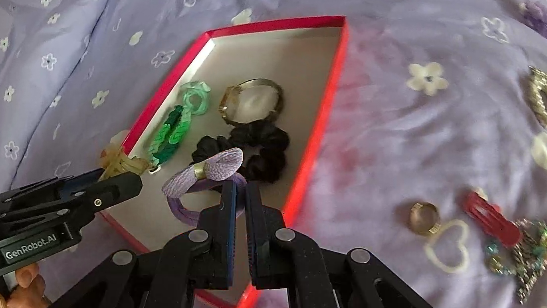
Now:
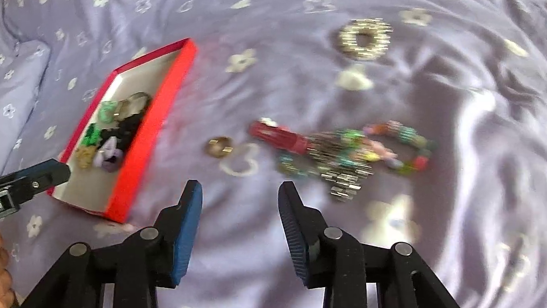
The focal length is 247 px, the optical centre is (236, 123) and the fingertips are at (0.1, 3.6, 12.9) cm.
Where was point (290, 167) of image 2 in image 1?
[496, 263]
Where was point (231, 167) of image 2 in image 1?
[438, 255]
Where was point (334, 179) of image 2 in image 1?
[524, 281]
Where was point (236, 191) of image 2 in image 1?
[449, 296]
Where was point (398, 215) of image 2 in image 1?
out of view
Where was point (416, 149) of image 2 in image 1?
out of view
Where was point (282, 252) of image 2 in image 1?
out of view
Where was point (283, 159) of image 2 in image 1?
[490, 250]
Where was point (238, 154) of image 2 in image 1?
[443, 233]
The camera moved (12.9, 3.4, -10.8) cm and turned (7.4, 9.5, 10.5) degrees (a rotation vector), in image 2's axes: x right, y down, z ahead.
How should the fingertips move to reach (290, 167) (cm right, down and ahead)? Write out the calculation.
Match in image 1: (496, 263)
Lens distortion: too large to triangulate
Depth ≈ 19.3 cm
Right of the camera = (x - centre x) · depth / focal length = (290 - 236) · 19.3 / 247 = 4.2 cm
Down from the camera = (y - centre y) · depth / focal length = (167 - 123) · 19.3 / 247 = 3.4 cm
Offset = (right, down, depth) - fingertips = (4.2, 3.4, 19.3) - (0.1, 3.6, 12.9) = (4.1, -0.2, 6.4) cm
If I closed now, would that point be between the fingertips? no
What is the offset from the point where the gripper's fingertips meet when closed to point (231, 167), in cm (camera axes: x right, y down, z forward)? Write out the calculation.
Match in image 1: (438, 255)
Lens distortion: too large to triangulate
Depth ≈ 21.6 cm
Right of the camera = (x - centre x) · depth / focal length = (231 - 236) · 21.6 / 247 = -0.4 cm
Down from the camera = (y - centre y) · depth / focal length = (167 - 123) · 21.6 / 247 = 3.8 cm
Offset = (right, down, depth) - fingertips = (-0.4, 3.8, 21.6) - (0.1, 3.6, 12.9) = (-0.5, 0.2, 8.7) cm
If I closed now, would that point be between the fingertips? no
